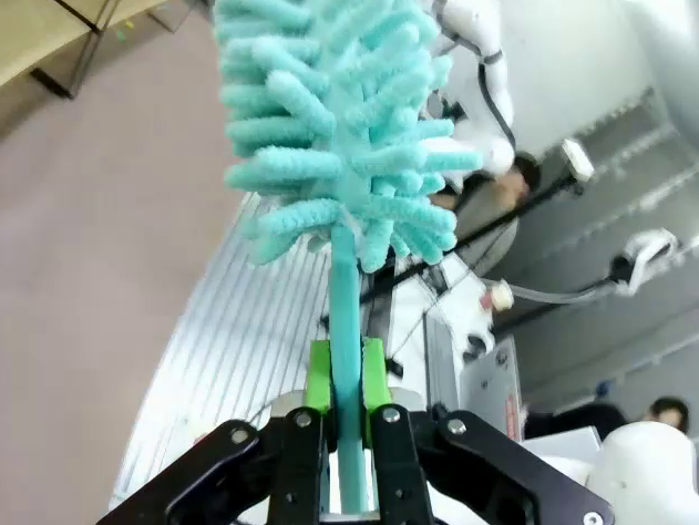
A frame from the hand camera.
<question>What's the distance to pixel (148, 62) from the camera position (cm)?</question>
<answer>72.9 cm</answer>
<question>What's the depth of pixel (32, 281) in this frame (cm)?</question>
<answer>41.8 cm</answer>
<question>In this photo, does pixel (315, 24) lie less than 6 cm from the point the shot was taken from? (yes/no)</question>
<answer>no</answer>
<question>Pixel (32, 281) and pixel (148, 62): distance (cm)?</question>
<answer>55.8 cm</answer>
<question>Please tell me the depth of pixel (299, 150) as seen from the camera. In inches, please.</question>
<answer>4.3 in</answer>
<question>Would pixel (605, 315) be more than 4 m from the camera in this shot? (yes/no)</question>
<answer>no</answer>
